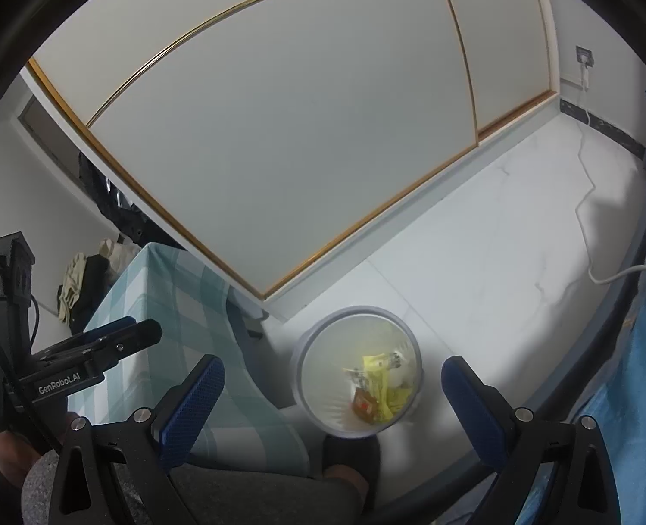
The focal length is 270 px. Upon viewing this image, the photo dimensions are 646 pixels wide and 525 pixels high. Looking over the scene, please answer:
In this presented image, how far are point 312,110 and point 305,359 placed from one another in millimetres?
433

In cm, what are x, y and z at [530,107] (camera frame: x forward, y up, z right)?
(66.1, 62.7, 79.1)

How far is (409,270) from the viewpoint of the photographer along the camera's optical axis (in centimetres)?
66.3

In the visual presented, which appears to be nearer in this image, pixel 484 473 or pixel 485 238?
pixel 484 473

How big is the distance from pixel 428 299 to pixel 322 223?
0.309 meters

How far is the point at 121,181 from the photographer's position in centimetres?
33.4

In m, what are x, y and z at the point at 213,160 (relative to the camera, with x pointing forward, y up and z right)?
(0.405, 0.176, -0.187)

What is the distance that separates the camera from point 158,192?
0.388 metres

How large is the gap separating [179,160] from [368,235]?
0.486m

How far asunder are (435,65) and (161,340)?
752 mm

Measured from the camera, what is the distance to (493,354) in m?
0.456

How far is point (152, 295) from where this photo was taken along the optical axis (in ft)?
1.210

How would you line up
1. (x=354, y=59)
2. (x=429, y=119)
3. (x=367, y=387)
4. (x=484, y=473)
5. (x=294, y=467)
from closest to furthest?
(x=484, y=473) < (x=294, y=467) < (x=354, y=59) < (x=367, y=387) < (x=429, y=119)

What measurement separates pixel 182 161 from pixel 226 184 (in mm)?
95

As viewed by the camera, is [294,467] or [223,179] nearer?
[294,467]

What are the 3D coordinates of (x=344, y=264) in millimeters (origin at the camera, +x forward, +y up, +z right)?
(716, -5, 59)

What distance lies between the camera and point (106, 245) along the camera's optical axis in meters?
1.454

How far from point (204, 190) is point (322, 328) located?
1.040 feet

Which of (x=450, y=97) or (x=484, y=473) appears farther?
(x=450, y=97)

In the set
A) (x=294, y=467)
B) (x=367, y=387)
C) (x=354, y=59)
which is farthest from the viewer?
(x=367, y=387)

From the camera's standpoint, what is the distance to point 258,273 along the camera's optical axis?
0.603 meters

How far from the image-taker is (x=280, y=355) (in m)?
0.687

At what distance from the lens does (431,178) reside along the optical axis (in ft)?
2.151
